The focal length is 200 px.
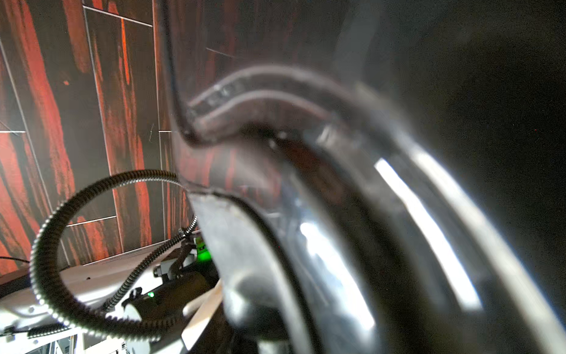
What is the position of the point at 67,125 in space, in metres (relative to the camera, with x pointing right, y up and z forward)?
(-0.455, 0.102, 0.430)

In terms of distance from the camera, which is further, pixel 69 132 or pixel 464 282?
pixel 69 132

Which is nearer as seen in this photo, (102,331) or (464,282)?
(464,282)

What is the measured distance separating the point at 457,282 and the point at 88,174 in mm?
674

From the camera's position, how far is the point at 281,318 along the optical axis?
71 mm

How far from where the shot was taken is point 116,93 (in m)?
0.455

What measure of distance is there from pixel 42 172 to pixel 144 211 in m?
0.237

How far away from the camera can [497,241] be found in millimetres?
65

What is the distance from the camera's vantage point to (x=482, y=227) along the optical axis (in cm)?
6.8

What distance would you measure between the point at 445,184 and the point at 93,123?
24.58 inches

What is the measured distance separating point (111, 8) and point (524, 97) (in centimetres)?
60.2

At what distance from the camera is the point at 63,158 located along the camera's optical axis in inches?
17.70

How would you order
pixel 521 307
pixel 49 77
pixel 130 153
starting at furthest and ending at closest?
pixel 130 153, pixel 49 77, pixel 521 307

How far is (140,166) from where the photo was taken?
549mm

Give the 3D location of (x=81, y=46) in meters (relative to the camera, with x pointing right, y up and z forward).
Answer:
(-0.393, 0.236, 0.396)

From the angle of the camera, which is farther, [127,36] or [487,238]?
[127,36]

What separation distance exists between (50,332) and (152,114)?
0.421 meters

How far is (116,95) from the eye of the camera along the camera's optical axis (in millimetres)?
457

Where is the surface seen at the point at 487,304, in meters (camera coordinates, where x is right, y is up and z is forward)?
(0.066, -0.038, 0.066)

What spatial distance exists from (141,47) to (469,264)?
1.998 ft

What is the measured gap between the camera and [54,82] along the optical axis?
1.292ft

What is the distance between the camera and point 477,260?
69mm

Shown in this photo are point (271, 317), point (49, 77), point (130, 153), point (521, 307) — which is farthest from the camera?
point (130, 153)
